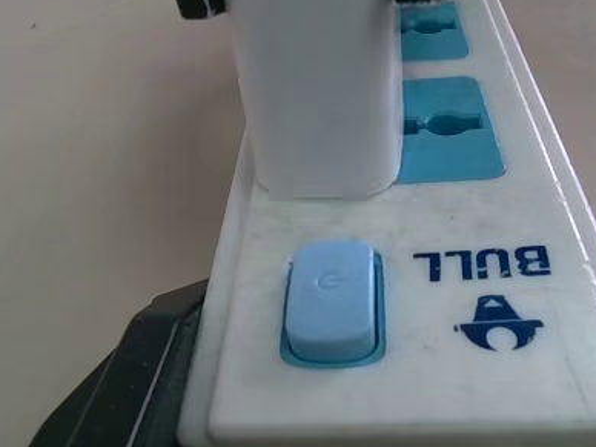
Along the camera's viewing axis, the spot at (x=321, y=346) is 7.0 centimeters out.
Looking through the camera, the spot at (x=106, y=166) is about 15.6 centimeters away.
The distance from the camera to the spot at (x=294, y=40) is 7.5 centimeters.
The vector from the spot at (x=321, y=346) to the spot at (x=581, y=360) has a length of 3.0 centimeters.
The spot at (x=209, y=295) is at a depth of 8.4 centimeters.
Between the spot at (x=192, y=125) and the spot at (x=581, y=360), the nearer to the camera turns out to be the spot at (x=581, y=360).
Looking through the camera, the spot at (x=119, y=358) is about 7.3 centimeters away.
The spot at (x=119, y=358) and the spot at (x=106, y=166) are 9.2 centimeters apart.
